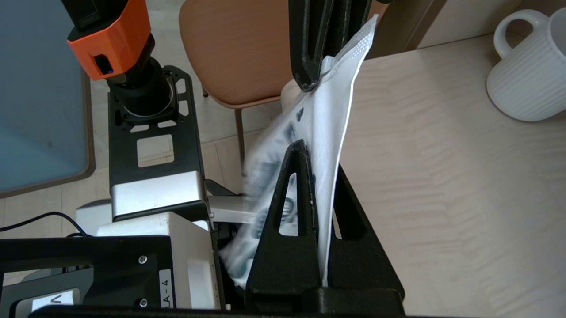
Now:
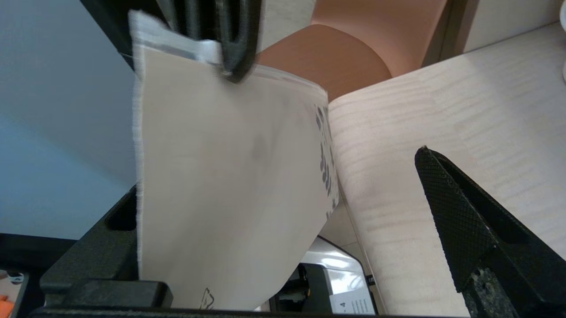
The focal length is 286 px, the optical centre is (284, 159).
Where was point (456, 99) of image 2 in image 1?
[408, 92]
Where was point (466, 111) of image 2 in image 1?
[414, 105]
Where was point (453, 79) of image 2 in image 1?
[406, 72]
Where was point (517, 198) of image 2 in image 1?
[445, 186]
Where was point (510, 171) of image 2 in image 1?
[443, 162]
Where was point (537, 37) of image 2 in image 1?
[471, 45]
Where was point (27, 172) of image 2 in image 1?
out of view
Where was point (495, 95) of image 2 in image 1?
[438, 94]
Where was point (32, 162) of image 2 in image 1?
out of view
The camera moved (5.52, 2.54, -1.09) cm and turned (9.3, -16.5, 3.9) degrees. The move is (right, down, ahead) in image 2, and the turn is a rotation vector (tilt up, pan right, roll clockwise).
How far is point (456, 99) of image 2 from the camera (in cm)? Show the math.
Same point in image 1: (408, 92)
Lens distortion: small
With the camera's turn undone = (408, 92) rotated by (-9.3, 16.5, -3.9) degrees = (513, 119)
Disparity in x = 513 - 456 = 57 px
Pixels from centre = 513 - 284 = 229 px
Depth = (focal length * move right - pixels from centre * move ahead) / disparity = (286 * 5.52 - 229 * (-1.09)) / 57 = (1578.72 - (-249.61)) / 57 = 1828.33 / 57 = 32.1 cm
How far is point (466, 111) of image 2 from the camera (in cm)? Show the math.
Same point in image 1: (414, 105)
Lens distortion: small
With the camera's turn undone = (414, 105) rotated by (-9.3, 16.5, -3.9) degrees = (524, 133)
Disparity in x = 524 - 466 = 58 px
Pixels from centre = 524 - 284 = 240 px
Depth = (focal length * move right - pixels from centre * move ahead) / disparity = (286 * 5.52 - 240 * (-1.09)) / 58 = (1578.72 - (-261.6)) / 58 = 1840.32 / 58 = 31.7 cm
